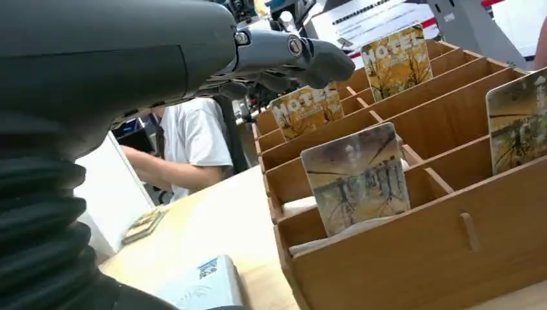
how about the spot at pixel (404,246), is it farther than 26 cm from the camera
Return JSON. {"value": false}
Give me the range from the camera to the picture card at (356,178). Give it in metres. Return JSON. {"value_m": 0.150}
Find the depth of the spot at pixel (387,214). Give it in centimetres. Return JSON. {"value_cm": 15.9}
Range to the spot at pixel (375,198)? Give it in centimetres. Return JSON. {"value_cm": 15.5}
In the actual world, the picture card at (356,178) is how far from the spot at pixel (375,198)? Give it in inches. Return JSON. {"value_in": 0.7}
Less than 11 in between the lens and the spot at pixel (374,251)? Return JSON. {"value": true}
